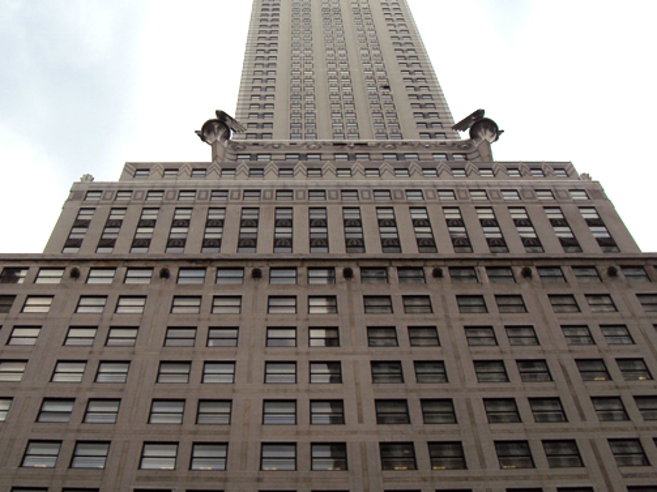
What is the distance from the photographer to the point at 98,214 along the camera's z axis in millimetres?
57142

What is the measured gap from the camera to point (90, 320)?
45364mm

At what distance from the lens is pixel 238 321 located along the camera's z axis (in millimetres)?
45662

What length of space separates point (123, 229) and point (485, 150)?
45.5m

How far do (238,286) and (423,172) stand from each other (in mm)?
29481

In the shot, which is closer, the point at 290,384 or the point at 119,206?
the point at 290,384

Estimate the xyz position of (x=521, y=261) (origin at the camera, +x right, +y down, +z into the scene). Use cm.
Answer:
(1491, 120, 5143)

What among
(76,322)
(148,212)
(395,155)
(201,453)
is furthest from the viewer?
(395,155)

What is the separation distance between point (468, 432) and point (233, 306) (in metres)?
18.3

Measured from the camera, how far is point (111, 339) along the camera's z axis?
4421 cm

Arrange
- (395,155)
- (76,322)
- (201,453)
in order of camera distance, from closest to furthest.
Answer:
(201,453)
(76,322)
(395,155)

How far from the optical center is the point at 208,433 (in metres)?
38.7

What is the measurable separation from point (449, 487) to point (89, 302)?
28.1 m

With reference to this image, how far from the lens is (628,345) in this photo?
46.1 metres

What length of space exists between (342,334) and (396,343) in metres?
3.69

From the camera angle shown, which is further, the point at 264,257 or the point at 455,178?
the point at 455,178

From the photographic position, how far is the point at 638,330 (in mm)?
47198

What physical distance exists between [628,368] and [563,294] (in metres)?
7.11

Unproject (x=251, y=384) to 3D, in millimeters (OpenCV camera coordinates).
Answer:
(-4970, 8884, 41471)

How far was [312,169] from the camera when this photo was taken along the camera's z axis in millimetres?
67988

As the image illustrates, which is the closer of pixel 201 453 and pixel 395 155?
pixel 201 453

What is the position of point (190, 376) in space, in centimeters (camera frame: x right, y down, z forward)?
(-904, 852, 4183)

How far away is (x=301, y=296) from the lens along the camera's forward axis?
1879 inches
